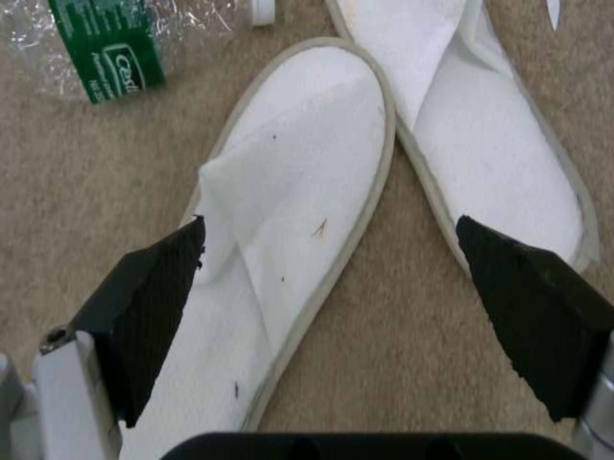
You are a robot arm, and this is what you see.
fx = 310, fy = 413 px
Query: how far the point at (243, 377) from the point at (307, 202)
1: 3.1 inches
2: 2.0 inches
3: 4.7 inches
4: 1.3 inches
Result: 1: 3.1 inches
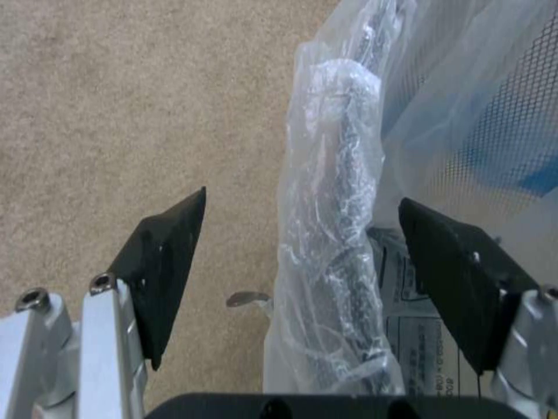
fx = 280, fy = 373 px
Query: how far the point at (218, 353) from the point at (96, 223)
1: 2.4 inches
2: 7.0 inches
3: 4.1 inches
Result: 2: 7.0 inches
